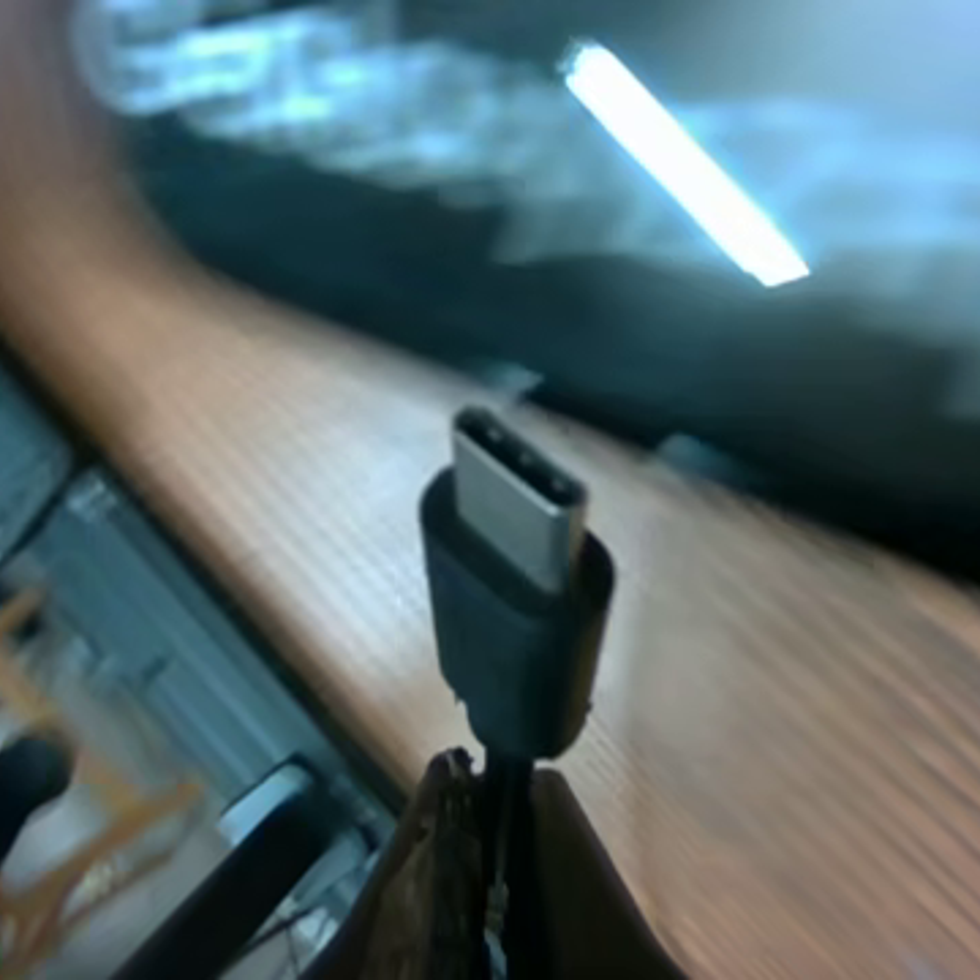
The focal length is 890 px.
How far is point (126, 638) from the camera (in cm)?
33.7
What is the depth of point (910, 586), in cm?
24.6
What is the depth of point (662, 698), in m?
0.284
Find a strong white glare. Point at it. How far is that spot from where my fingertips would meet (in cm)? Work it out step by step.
Where the fingertips would meet: pixel (515, 810), depth ≈ 9.5 cm
Strong white glare: pixel (600, 80), depth ≈ 23.6 cm
Ahead = object depth - fingertip depth = 23.6 - 9.5 = 14.1 cm
Right of the fingertips ≈ 2.2 cm
Down from the fingertips ≈ -14.4 cm
Total distance = sqrt(ahead^2 + right^2 + down^2) = sqrt(14.1^2 + 2.2^2 + (-14.4)^2) = 20.3 cm
